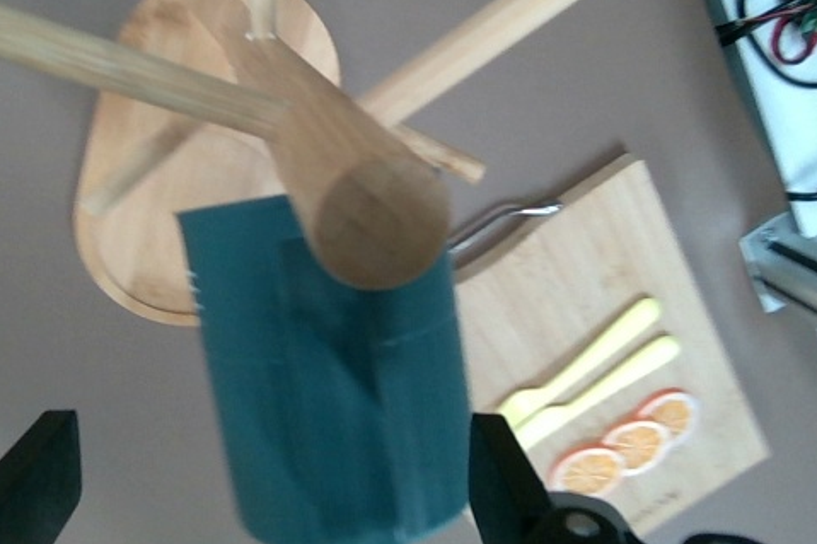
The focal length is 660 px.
Which way should the end effector shift to line up with the cutting board @ 555,283, left or right?
right
Along the gripper's pointing direction, how far is the fingertip plane from the cutting board @ 555,283? Roughly is fine. Write numbers in words.
eleven inches
